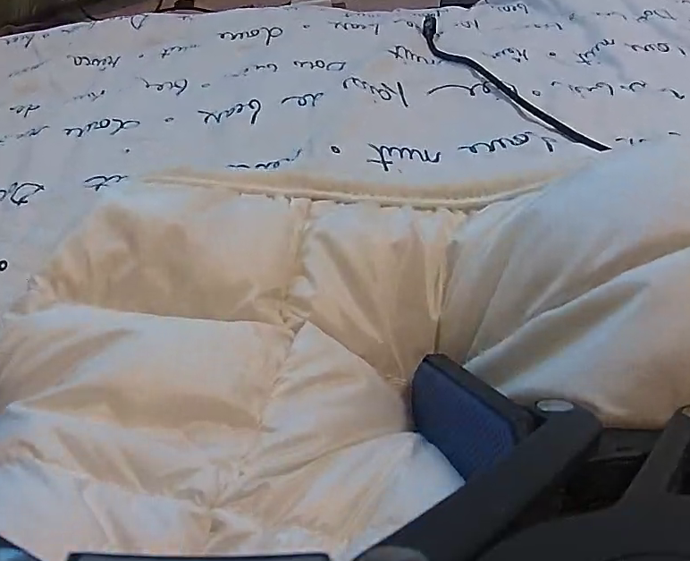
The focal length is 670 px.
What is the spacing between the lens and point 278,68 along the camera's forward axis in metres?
0.40

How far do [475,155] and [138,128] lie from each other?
0.18 m

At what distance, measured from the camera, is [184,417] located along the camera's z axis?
0.15 metres

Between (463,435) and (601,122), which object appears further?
(601,122)

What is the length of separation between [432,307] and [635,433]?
0.257 feet

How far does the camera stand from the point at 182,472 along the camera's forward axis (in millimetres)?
140

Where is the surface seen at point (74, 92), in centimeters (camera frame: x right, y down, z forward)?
(-17.2, -12.1, 39.5)

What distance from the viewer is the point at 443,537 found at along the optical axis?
71 mm

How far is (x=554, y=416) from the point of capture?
4.02 inches

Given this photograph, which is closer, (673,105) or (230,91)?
(673,105)

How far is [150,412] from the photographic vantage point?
14.8 centimetres

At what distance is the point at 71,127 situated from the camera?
0.35 meters

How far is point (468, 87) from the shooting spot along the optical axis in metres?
0.35

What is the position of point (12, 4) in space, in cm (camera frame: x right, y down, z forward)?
(-43.7, -37.0, 76.4)

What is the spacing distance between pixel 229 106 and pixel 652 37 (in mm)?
296

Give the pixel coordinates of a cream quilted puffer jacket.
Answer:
[189,276]

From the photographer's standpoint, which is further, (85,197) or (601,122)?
(601,122)

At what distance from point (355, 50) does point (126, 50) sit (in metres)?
0.17
